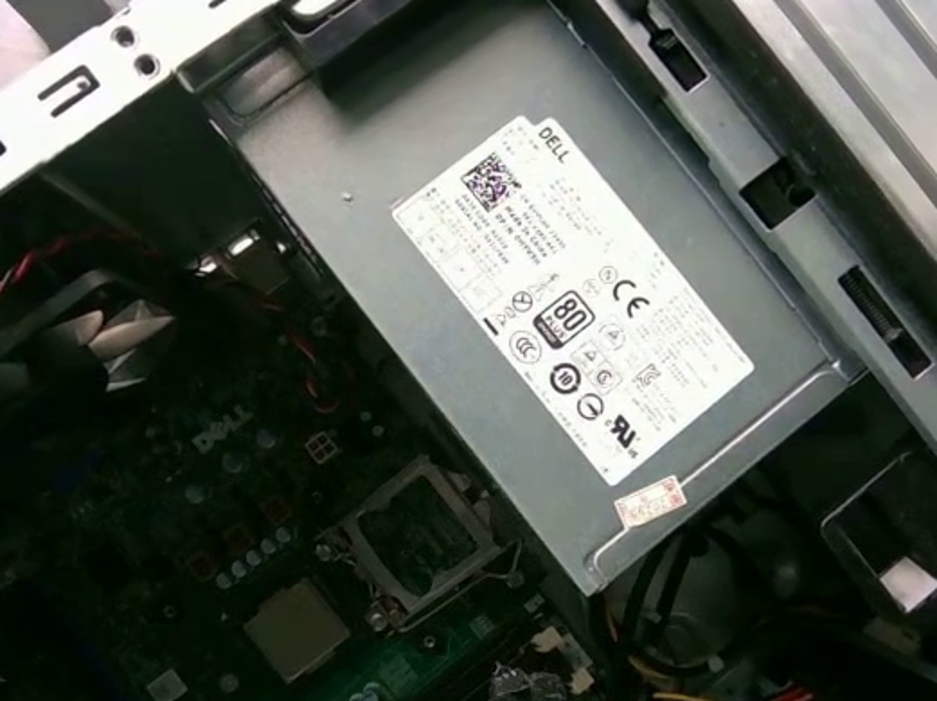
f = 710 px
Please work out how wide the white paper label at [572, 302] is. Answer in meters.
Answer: 0.042 meters
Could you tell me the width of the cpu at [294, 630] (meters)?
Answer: 0.034 meters
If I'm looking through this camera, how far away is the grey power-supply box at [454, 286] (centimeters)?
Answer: 15.7 centimeters
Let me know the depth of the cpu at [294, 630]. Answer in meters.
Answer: 0.285 meters
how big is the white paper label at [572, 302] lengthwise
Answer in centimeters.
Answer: 7.8 centimeters
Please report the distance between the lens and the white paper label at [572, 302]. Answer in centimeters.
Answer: 15.9 centimeters
